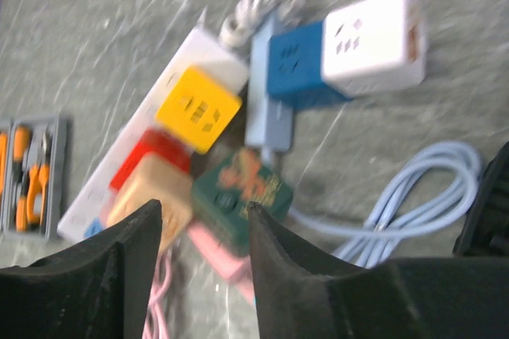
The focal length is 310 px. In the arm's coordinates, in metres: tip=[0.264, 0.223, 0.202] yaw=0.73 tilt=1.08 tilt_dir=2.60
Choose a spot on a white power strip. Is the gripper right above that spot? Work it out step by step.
White power strip: pixel (201, 53)
Where the gripper would land: (300, 208)
Error right in the picture ≈ -0.079 m
Error up in the picture ≈ 0.158 m
Picture right, in the arm's axes = (cos(yaw), sin(yaw)) = (cos(0.73), sin(0.73)) = (0.745, 0.667)
Picture up, in the arm's axes = (-sin(yaw), cos(yaw)) = (-0.667, 0.745)
Move = error right * picture right + error up * picture up = -0.079 * (0.745, 0.667) + 0.158 * (-0.667, 0.745) = (-0.164, 0.065) m
Goal = tip + move = (0.264, 0.223) + (-0.164, 0.065) = (0.100, 0.288) m
Distance to move = sqrt((-0.164)^2 + 0.065^2) = 0.176 m
Lined up (within 0.02 m)? 0.176 >= 0.02, so no
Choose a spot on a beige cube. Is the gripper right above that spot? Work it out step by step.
Beige cube: pixel (158, 181)
Where the gripper would land: (300, 208)
Error right in the picture ≈ -0.078 m
Error up in the picture ≈ 0.020 m
Picture right, in the arm's axes = (cos(yaw), sin(yaw)) = (cos(0.73), sin(0.73)) = (0.745, 0.667)
Picture up, in the arm's axes = (-sin(yaw), cos(yaw)) = (-0.667, 0.745)
Move = error right * picture right + error up * picture up = -0.078 * (0.745, 0.667) + 0.020 * (-0.667, 0.745) = (-0.071, -0.037) m
Goal = tip + move = (0.264, 0.223) + (-0.071, -0.037) = (0.193, 0.186) m
Distance to move = sqrt((-0.071)^2 + (-0.037)^2) = 0.080 m
Lined up (within 0.02 m)? 0.080 >= 0.02, so no
